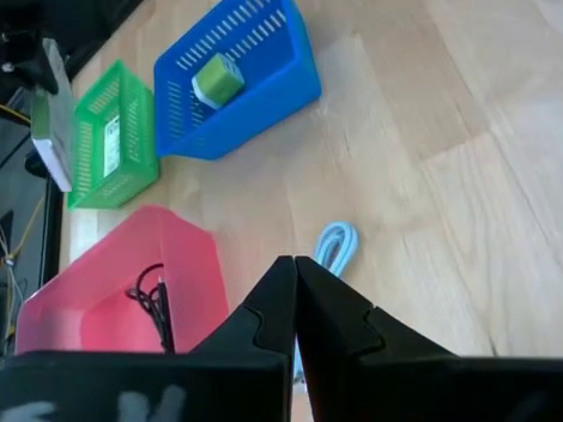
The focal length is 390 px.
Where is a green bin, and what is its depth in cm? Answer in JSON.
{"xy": [104, 140], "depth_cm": 50.9}
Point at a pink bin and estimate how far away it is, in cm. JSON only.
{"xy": [80, 315], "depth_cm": 45.8}
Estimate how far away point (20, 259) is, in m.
3.103
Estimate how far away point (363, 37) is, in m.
0.295
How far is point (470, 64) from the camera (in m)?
0.237
